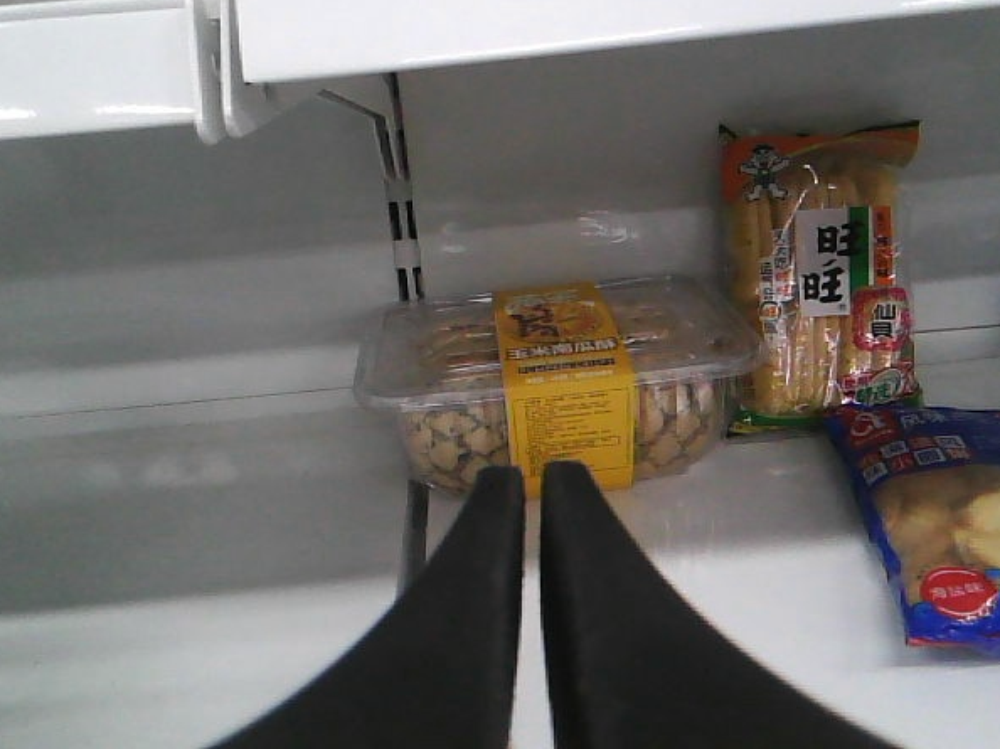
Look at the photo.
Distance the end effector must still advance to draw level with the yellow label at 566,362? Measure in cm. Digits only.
33.1
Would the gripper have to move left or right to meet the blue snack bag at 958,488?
right
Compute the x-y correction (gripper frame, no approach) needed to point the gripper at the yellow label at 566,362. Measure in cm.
2.6 to the right, 12.1 down
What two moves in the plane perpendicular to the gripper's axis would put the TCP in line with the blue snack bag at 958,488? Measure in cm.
22.4 to the right, 16.4 down
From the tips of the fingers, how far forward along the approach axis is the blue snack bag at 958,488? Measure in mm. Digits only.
266
